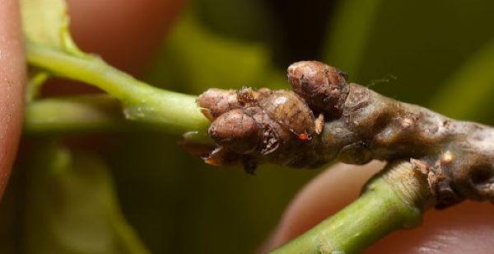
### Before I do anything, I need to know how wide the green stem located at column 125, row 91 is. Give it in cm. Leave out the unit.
0.3

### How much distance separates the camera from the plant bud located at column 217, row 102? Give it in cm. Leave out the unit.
7.6

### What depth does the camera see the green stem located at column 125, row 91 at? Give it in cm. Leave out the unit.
8.1

